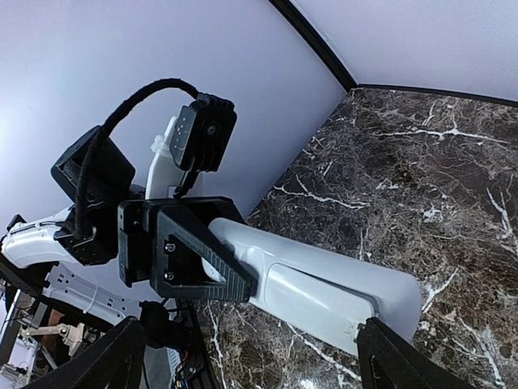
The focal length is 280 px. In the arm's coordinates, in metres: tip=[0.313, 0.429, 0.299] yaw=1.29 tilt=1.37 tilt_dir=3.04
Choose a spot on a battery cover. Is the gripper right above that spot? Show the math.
Battery cover: at (320, 296)
Going straight down, the gripper lands at: (420, 378)
Gap right in the image: about 0.017 m (measured in the arm's xy plane; from this camera angle, the point appears left of the landing spot)
Gap up in the image: about 0.021 m
Image right, in the arm's axes = (cos(yaw), sin(yaw)) = (cos(1.29), sin(1.29)) = (0.277, 0.961)
Image up, in the arm's axes = (-sin(yaw), cos(yaw)) = (-0.961, 0.277)
Move = gap right * image right + gap up * image up = 0.017 * (0.277, 0.961) + 0.021 * (-0.961, 0.277) = (-0.015, 0.022) m
Goal = tip + move = (0.313, 0.429) + (-0.015, 0.022) = (0.298, 0.451) m
Distance to move = sqrt((-0.015)^2 + 0.022^2) = 0.027 m
Lined up (within 0.02 m)? 0.027 >= 0.02, so no
